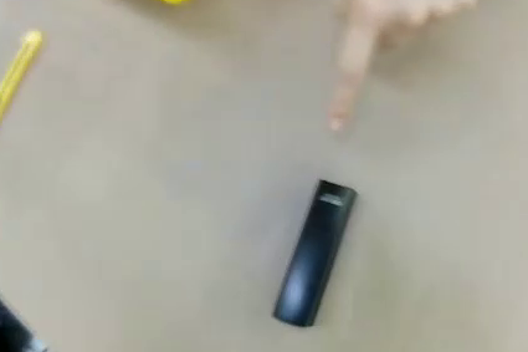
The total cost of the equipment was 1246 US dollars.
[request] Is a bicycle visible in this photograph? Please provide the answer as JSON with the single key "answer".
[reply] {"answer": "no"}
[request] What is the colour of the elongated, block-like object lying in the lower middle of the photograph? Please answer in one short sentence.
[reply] The elongated object is black.
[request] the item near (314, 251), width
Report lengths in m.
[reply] 0.031
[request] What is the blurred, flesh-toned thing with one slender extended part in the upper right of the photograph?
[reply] A pointing human hand
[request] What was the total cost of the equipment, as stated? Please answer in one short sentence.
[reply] The total cost of the equipment was 1246 US dollars.
